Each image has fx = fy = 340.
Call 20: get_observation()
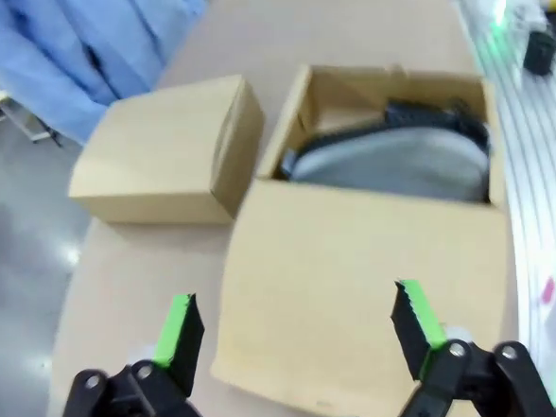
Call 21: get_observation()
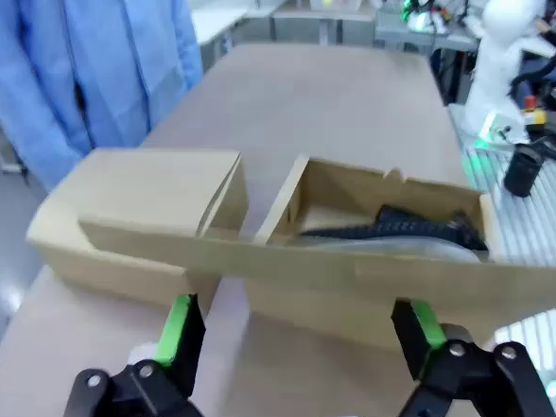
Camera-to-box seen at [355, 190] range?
431mm.

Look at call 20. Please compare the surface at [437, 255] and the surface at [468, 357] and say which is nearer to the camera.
The surface at [468, 357].

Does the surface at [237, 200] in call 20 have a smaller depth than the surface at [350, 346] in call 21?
No.

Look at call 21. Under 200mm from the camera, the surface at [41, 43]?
No.

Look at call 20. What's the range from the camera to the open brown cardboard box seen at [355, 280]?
273mm.

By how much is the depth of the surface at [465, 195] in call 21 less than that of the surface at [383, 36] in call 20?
167mm.

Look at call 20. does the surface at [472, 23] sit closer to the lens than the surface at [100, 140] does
No.

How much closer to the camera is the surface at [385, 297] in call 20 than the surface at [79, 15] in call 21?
193mm.

